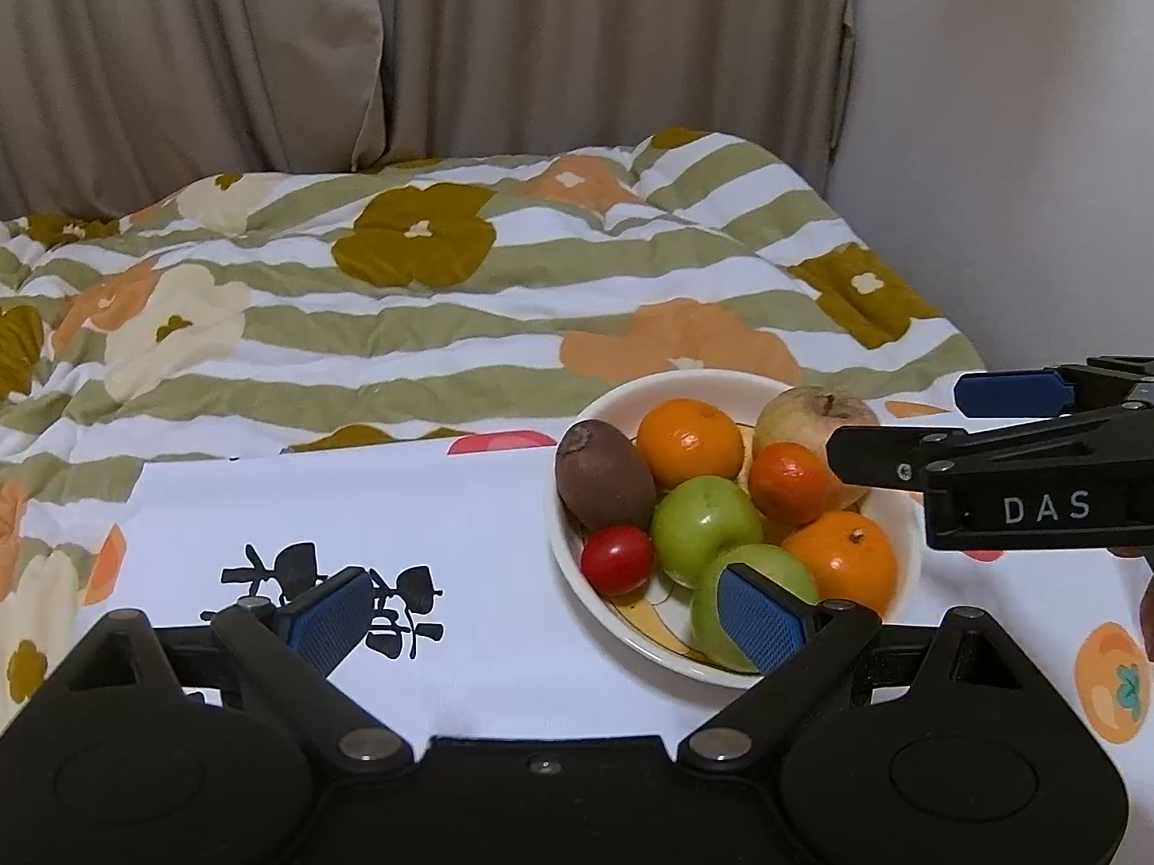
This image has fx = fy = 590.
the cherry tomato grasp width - 33 millimetres
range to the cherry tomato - 259 millimetres
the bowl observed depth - 270 millimetres
